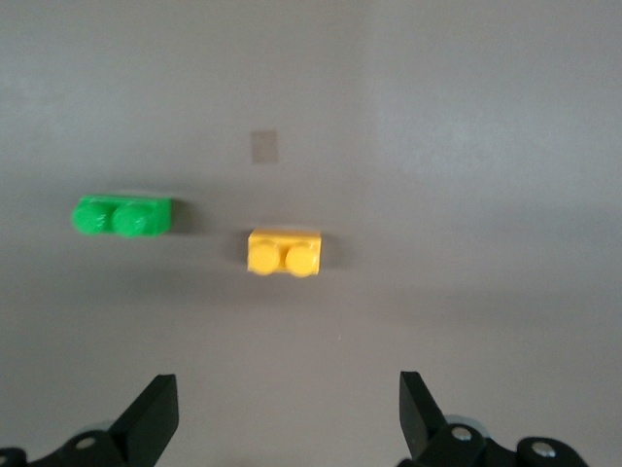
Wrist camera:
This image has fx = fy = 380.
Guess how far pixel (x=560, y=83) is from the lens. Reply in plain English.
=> Maybe 13.4 inches.
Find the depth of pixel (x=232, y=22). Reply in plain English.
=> That's 12.7 inches.
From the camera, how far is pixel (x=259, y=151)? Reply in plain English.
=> About 13.6 inches from the camera.
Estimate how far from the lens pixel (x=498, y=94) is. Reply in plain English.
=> Roughly 13.4 inches.
